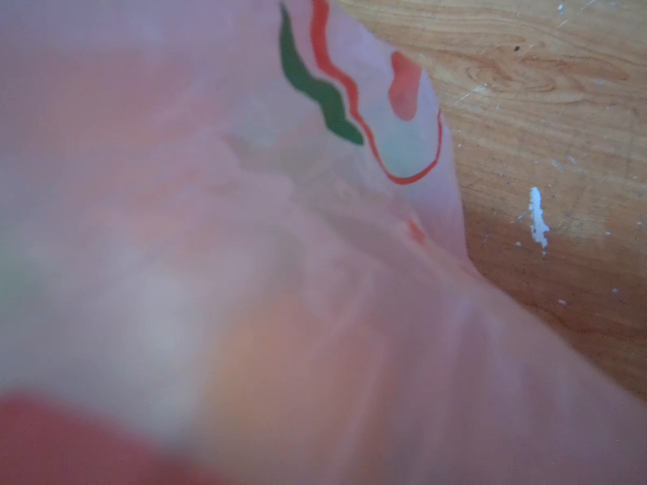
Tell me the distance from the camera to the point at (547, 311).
around 14.2 centimetres

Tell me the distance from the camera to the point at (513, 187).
around 14.9 centimetres

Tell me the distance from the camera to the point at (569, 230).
around 14.8 centimetres

